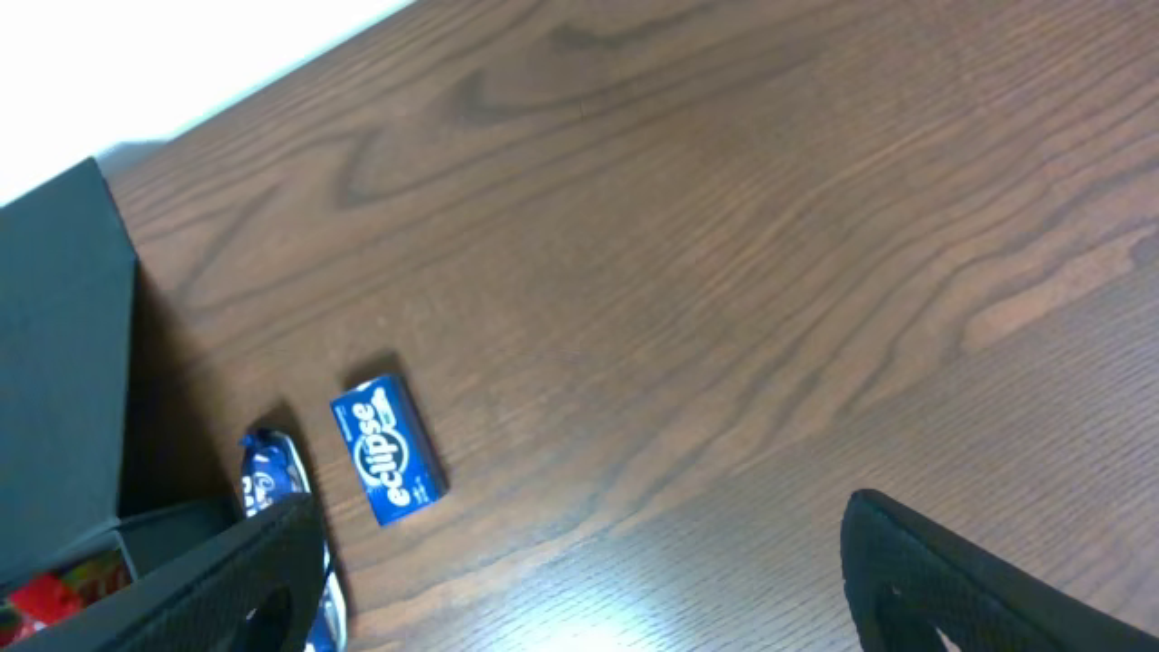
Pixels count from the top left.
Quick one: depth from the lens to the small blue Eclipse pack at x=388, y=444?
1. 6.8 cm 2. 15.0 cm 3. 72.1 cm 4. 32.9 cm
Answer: 4.
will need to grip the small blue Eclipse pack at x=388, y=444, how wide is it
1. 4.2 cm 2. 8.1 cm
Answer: 1.
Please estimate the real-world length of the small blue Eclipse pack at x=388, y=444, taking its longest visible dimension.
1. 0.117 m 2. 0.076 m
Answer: 2.
